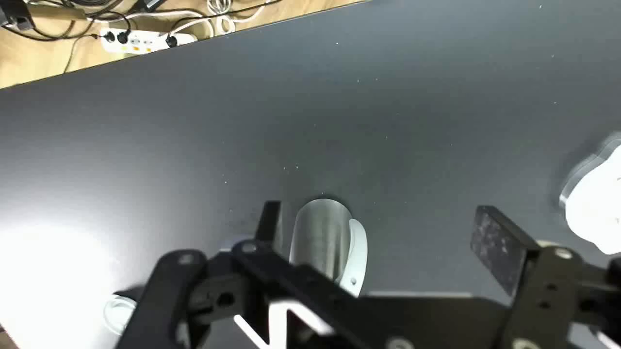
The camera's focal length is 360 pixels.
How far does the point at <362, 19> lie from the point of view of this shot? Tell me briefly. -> Seen from the camera, the point at <362, 19> lies at a depth of 47.1 cm.
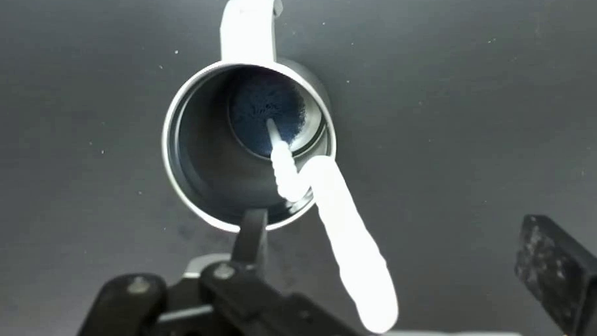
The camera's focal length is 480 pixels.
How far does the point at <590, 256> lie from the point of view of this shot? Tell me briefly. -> Seen from the camera, the point at <590, 256> lies at a depth of 12.8 cm.
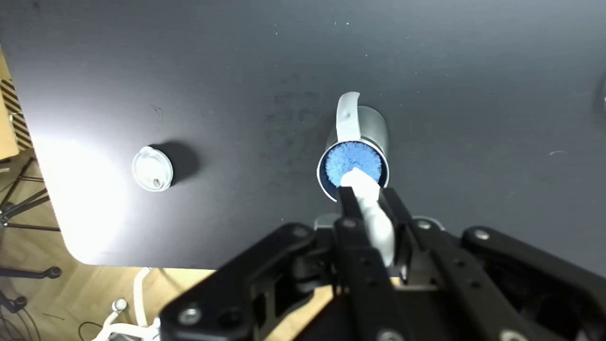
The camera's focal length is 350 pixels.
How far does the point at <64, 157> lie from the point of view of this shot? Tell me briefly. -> Seen from the camera, the point at <64, 157> lies at a depth of 75.1 cm.
